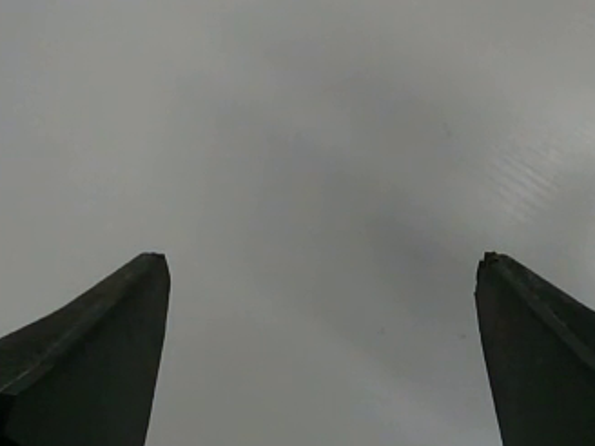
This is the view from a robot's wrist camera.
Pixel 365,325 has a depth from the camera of 38 cm.
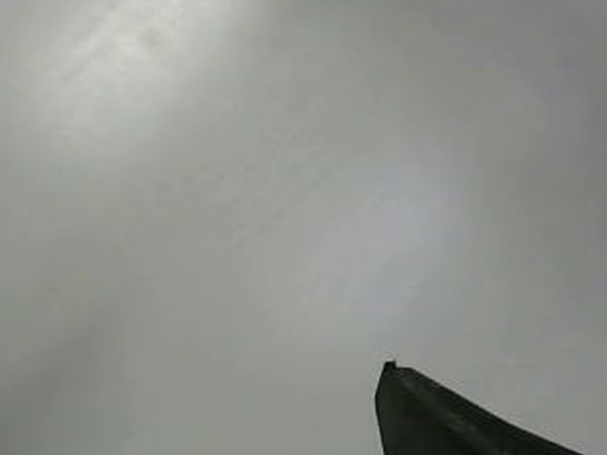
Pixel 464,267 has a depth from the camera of 39 cm.
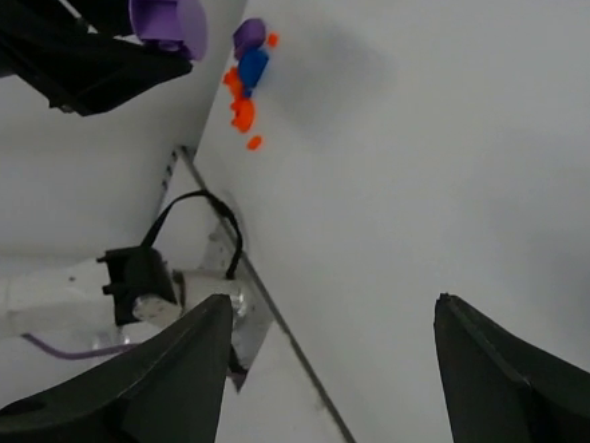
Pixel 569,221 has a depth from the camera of 33 cm.
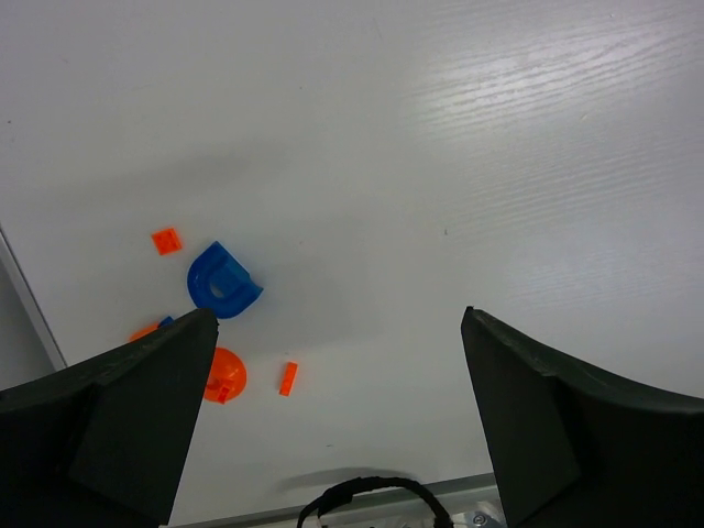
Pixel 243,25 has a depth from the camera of 26 cm.
